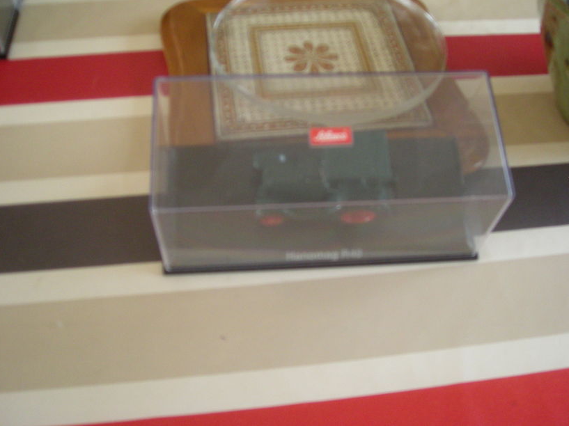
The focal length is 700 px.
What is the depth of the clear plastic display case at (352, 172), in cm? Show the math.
Opposite edges: (149, 179), (508, 163)
Physical size ~ 16.4 cm
Size in the image = sqrt((508 - 149)**2 + (179 - 163)**2) = 359 px
Depth = focal length * physical size / size in the image = 700 * 16.4 / 359 = 32.0 cm
